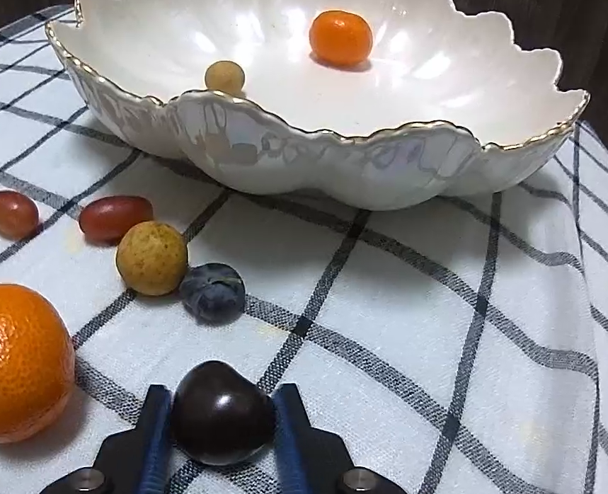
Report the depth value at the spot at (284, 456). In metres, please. Somewhere near 0.094 m.
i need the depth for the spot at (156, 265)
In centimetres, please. Looks like 13.7 cm.
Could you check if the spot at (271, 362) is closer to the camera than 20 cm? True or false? True.
